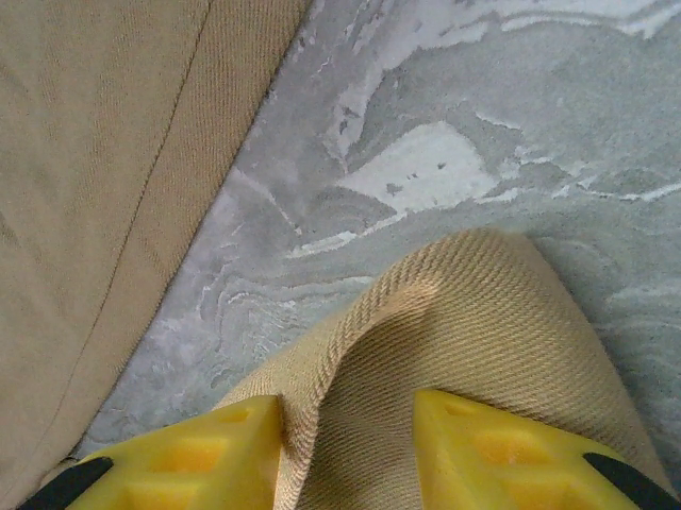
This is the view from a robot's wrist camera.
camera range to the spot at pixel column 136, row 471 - 0.06 m
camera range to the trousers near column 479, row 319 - 0.08 m
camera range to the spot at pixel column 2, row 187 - 0.20 m
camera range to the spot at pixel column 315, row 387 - 0.08 m
